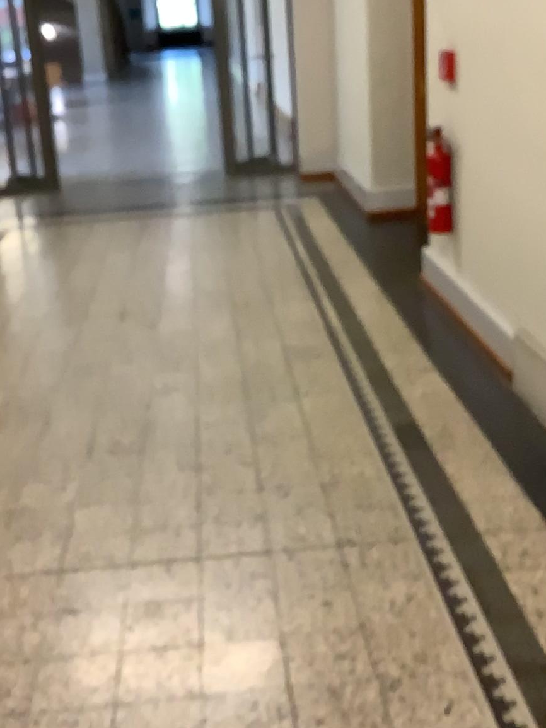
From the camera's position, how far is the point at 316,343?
479 centimetres

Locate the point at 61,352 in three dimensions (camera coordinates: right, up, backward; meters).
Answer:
(-1.01, 0.06, -4.83)

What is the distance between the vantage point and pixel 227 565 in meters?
2.92

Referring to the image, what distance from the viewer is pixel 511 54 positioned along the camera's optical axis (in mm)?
3742

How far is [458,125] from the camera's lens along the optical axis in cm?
461

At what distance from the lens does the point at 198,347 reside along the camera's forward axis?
15.8 feet

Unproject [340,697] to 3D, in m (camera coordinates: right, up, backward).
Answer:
(0.15, -0.75, -2.36)

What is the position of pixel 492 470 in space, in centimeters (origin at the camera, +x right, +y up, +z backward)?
(72, -35, -339)

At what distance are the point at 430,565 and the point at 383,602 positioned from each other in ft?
0.74

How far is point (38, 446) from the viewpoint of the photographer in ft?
12.5

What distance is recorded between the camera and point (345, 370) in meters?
4.40

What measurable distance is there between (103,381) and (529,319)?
6.00ft

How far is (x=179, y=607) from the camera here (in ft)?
8.96

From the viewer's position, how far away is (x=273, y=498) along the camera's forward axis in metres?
3.30
